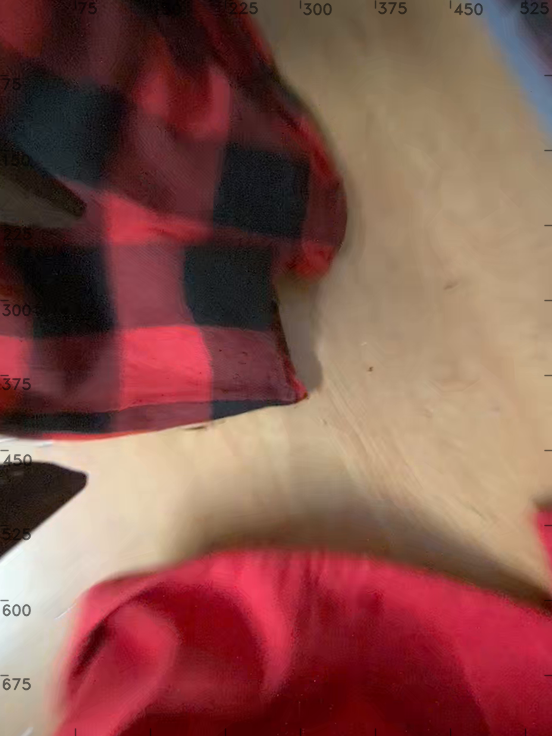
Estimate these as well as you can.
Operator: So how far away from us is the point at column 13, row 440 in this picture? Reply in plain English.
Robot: Measured from the camera, the point at column 13, row 440 is 18.0 centimeters away.
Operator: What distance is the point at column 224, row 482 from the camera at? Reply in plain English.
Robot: The point at column 224, row 482 lies at roughly 18.3 centimeters from the camera.
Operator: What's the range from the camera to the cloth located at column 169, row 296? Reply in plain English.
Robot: From the viewpoint of this photo, the cloth located at column 169, row 296 is 16.1 centimeters away.
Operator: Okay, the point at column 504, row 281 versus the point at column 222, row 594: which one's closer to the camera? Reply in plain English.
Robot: In this photo, of the point at column 504, row 281 and the point at column 222, row 594, the one closer to the camera is the point at column 222, row 594.
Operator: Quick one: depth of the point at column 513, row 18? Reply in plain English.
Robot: The distance from the camera to the point at column 513, row 18 is 19.5 centimeters.
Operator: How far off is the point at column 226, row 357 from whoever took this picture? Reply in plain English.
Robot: The camera sees the point at column 226, row 357 at a depth of 17.0 centimeters.
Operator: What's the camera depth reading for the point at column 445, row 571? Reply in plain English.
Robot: The distance between the lens and the point at column 445, row 571 is 18.2 centimeters.
